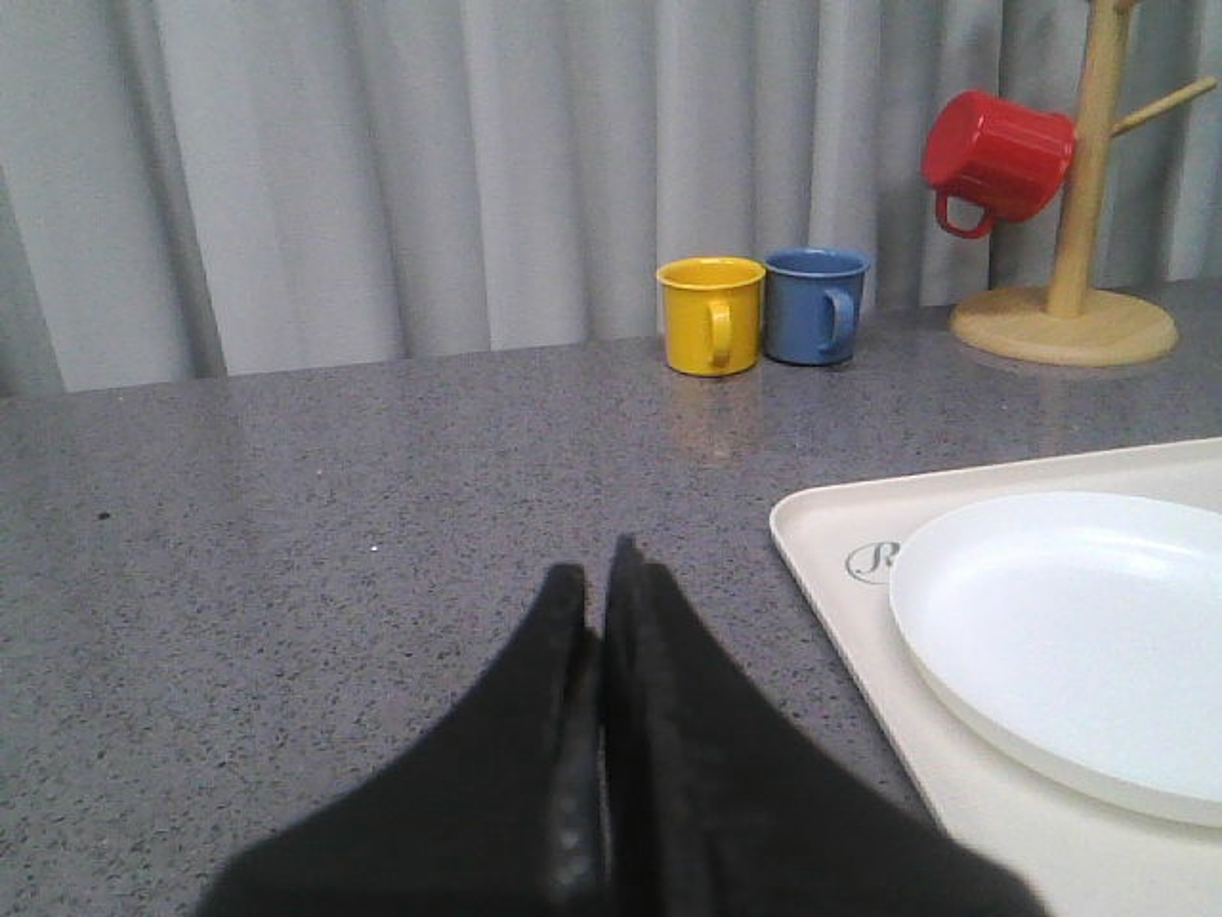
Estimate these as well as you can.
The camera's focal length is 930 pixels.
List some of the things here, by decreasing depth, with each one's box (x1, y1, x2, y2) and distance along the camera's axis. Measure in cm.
- wooden mug tree: [951, 0, 1218, 367], 68.9 cm
- blue mug: [764, 248, 871, 365], 64.4 cm
- yellow mug: [657, 256, 766, 376], 63.0 cm
- red mug: [922, 90, 1075, 239], 60.5 cm
- white plate: [890, 493, 1222, 827], 37.6 cm
- beige tray: [769, 437, 1222, 917], 28.4 cm

